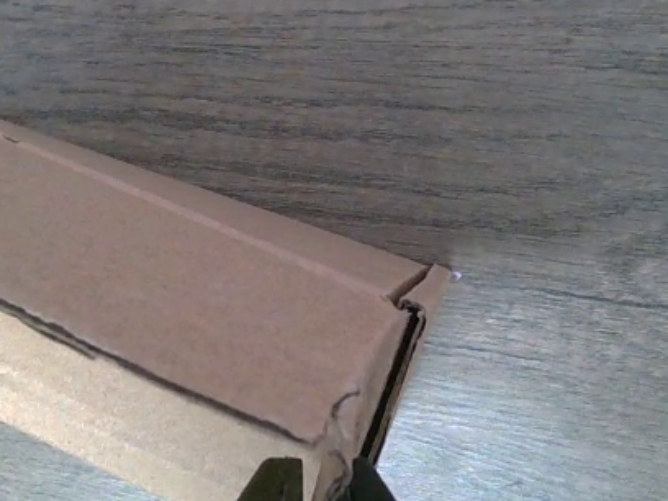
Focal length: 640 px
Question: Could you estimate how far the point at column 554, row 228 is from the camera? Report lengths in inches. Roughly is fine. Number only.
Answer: 7

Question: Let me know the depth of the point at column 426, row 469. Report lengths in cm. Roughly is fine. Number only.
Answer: 20

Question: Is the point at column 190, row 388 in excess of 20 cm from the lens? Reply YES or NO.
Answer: NO

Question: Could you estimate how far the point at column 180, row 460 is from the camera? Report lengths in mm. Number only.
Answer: 107

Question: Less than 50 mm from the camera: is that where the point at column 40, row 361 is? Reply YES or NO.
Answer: NO

